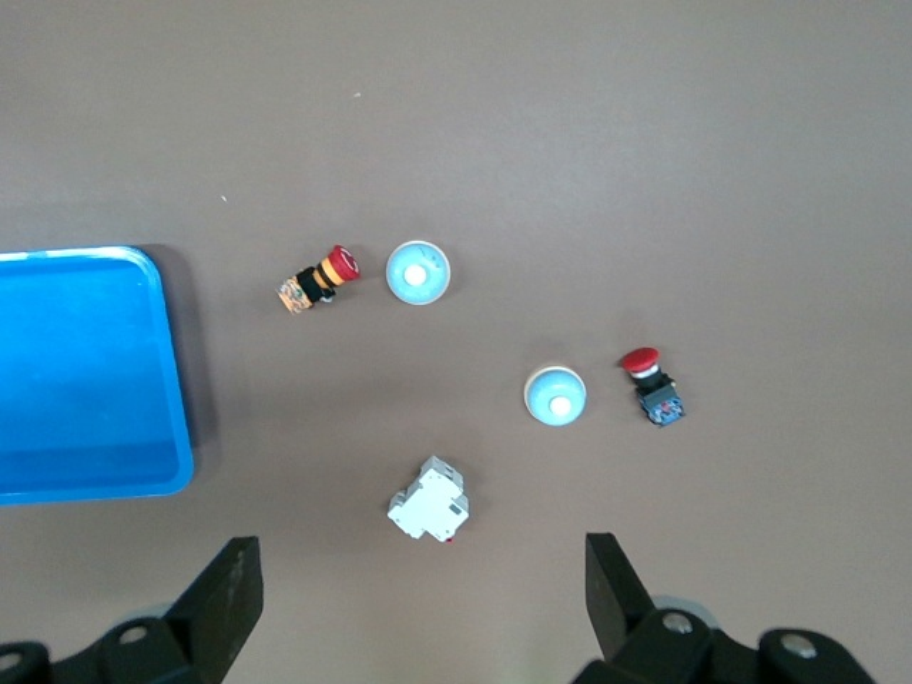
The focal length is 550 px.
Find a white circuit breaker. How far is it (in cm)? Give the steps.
Location: (428, 506)
Opposite edges: (407, 534), (461, 475)
Span in the image = √((461 - 407)² + (534 - 475)²) = 80 px
True span ≈ 8.5 cm
Depth = focal length × true span / span in the image = 550 × 8.5 / 80 = 58.4 cm
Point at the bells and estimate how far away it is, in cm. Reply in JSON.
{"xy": [419, 272], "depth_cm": 52.5}
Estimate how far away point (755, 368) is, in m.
0.58
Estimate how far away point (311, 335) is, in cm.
57.5
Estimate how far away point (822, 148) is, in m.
0.53
